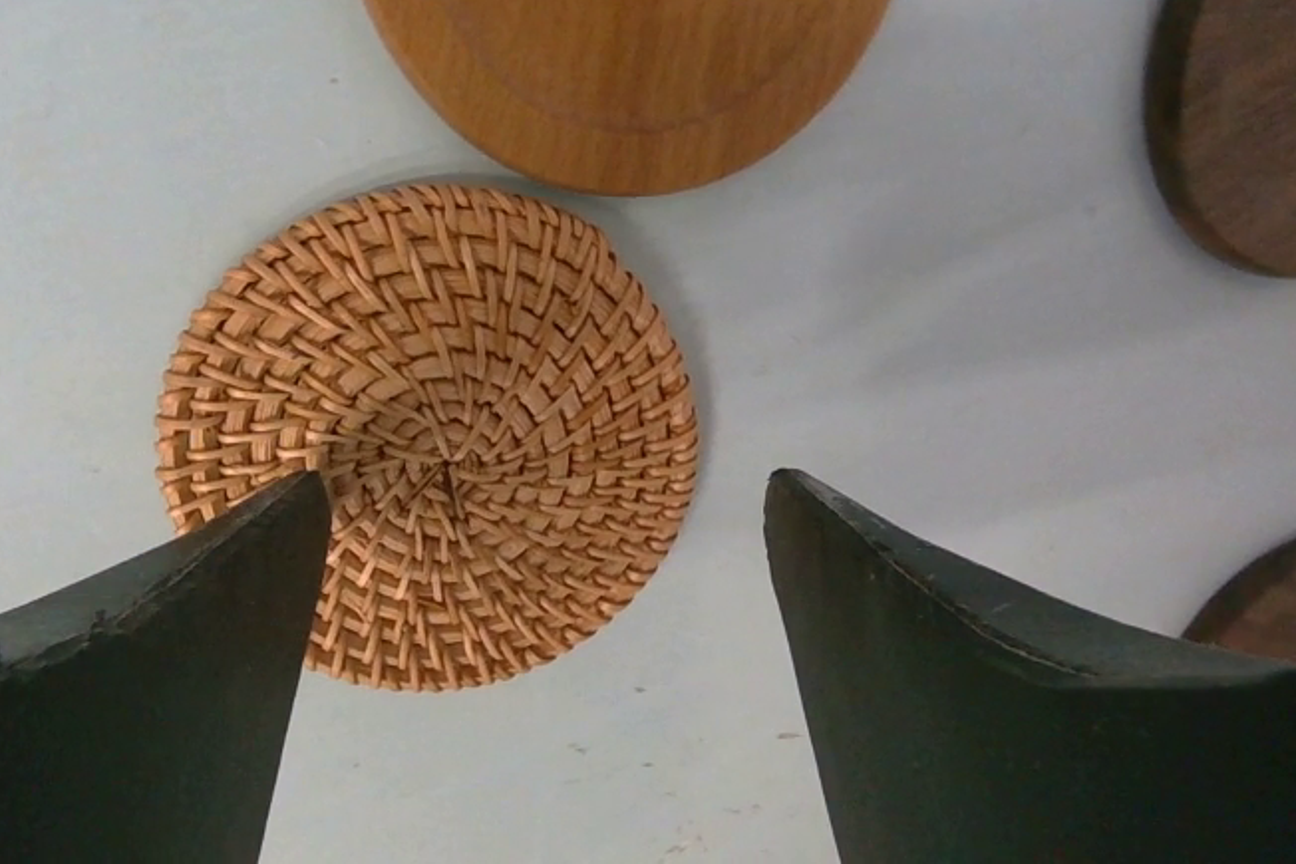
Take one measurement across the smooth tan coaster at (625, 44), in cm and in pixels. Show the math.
Physical span: about 7.8 cm
Edge pixels: (392, 52), (861, 52)
Span in the image = 861 - 392 = 469 px
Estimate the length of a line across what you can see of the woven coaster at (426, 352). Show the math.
Physical span: about 9.6 cm
Edge pixels: (262, 247), (613, 614)
Span in the image = sqrt((613 - 262)^2 + (614 - 247)^2) = 508 px
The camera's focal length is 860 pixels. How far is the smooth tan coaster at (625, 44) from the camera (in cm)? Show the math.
Depth = focal length * physical span / span in the image = 860 * 7.8 / 469 = 14.3 cm
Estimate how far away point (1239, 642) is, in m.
0.21
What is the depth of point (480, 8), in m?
0.13
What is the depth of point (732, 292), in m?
0.16
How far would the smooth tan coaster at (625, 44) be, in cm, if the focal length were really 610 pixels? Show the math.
Depth = focal length * physical span / span in the image = 610 * 7.8 / 469 = 10.1 cm
